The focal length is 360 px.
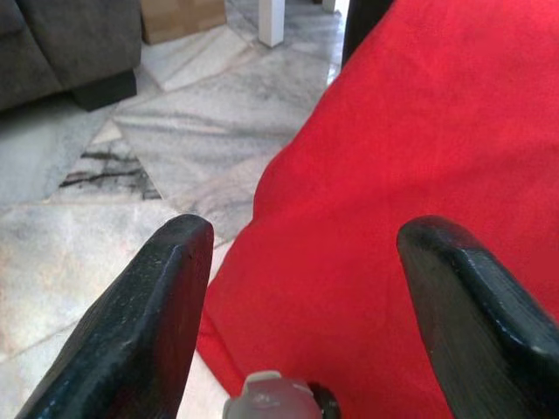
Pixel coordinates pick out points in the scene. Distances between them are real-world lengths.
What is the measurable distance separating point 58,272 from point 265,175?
0.455 metres

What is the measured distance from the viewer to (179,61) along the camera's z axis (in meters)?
0.926

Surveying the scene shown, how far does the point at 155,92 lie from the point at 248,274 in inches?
25.14

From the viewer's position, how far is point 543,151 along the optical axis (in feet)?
0.724

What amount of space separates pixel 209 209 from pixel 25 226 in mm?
342

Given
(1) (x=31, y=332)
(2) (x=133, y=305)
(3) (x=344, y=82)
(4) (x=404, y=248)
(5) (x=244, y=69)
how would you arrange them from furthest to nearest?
(5) (x=244, y=69), (1) (x=31, y=332), (3) (x=344, y=82), (4) (x=404, y=248), (2) (x=133, y=305)

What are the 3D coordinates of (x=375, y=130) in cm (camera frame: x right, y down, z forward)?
(7.8, -6.6, 29.1)

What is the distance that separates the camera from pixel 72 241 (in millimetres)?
649

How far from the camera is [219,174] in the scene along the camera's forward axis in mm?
747

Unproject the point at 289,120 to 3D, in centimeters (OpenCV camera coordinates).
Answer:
(2.0, -21.2, 83.2)

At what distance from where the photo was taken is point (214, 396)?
510 mm

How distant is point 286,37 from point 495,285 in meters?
1.065

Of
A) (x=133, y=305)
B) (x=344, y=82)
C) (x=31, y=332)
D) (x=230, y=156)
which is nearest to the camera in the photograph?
(x=133, y=305)

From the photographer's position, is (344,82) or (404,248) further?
(344,82)

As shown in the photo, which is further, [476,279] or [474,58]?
[474,58]

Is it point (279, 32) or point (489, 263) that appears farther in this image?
point (279, 32)

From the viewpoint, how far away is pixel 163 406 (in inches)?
2.57

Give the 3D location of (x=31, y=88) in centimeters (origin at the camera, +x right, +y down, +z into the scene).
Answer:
(-50.2, -24.6, 70.7)

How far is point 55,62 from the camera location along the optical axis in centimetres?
69.1

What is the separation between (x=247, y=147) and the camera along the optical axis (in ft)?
2.583

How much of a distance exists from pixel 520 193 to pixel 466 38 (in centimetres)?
11.6

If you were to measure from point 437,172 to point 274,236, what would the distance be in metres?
0.175

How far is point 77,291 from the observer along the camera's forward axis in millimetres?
599
